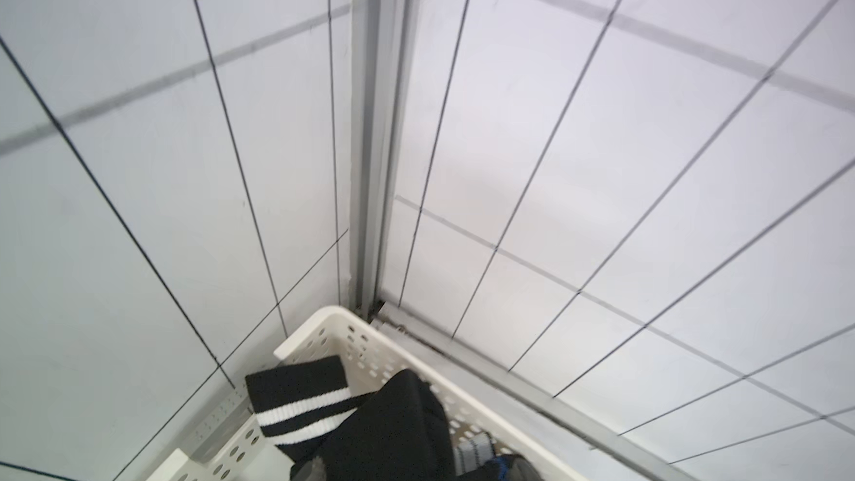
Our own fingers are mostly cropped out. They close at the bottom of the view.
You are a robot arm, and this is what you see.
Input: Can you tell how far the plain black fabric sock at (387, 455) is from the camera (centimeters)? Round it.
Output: 22cm
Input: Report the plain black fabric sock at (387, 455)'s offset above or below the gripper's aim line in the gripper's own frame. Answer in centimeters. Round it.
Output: 10cm down
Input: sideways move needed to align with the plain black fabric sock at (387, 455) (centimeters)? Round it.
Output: 1cm to the left
